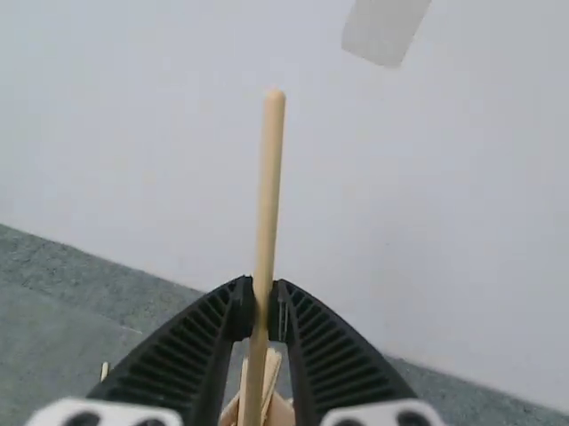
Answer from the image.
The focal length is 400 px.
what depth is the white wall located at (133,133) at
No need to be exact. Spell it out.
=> four hundred forty-four millimetres
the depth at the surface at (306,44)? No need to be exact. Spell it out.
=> three hundred sixty millimetres
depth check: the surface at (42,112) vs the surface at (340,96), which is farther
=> the surface at (42,112)
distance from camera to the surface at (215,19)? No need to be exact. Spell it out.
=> three hundred sixty-three millimetres
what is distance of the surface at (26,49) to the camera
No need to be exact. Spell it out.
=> four hundred fifteen millimetres
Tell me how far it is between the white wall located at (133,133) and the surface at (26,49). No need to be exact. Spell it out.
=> one hundred thirty-four millimetres
